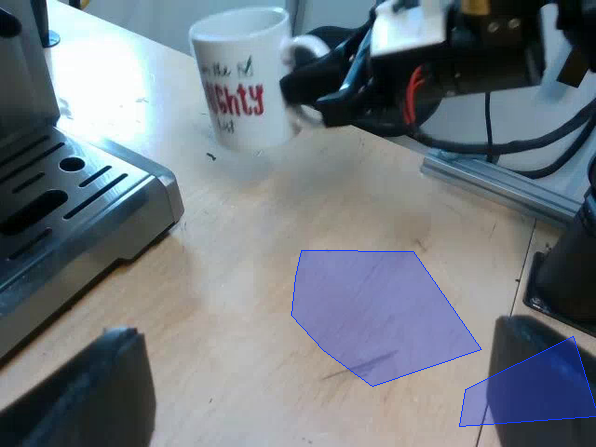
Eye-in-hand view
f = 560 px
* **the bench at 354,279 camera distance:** 48.8 centimetres
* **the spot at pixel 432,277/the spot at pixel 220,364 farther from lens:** the spot at pixel 432,277
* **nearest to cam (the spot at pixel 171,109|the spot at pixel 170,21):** the spot at pixel 171,109
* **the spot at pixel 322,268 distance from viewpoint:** 49.1 centimetres
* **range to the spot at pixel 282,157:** 59.9 centimetres
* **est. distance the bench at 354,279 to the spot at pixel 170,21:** 121.1 centimetres
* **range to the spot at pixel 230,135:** 47.4 centimetres
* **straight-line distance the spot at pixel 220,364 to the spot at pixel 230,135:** 19.0 centimetres
